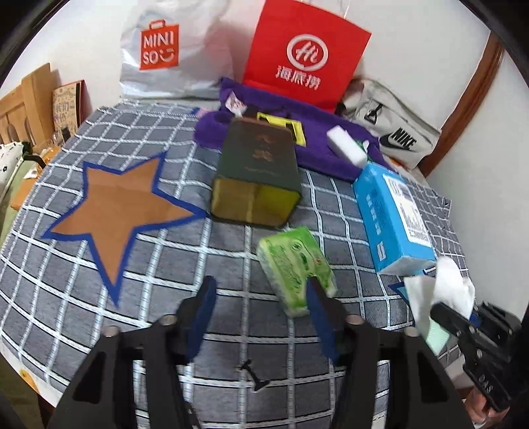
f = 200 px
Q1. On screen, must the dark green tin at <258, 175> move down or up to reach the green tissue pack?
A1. Down

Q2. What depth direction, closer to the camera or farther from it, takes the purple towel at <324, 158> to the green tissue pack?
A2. Closer

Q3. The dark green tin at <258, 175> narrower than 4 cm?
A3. No

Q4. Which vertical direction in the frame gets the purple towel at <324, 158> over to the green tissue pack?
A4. Down

